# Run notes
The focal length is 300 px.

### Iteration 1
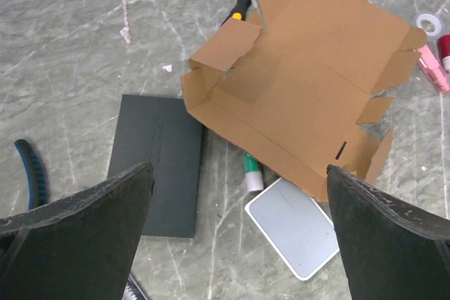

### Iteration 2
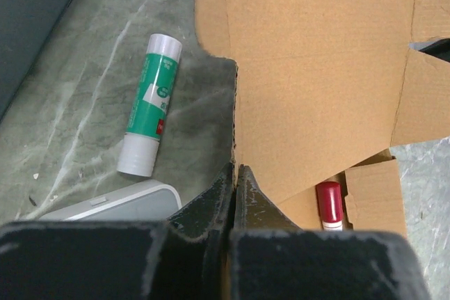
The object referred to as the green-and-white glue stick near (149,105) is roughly 8.2cm long.
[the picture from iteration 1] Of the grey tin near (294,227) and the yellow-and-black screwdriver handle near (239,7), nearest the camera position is the grey tin.
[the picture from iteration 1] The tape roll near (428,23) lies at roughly 45.8cm from the camera.
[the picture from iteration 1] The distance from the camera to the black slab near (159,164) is 33.8cm.
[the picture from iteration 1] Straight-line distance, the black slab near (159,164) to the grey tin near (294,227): 16.7cm.
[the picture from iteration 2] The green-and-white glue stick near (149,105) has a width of 1.9cm.
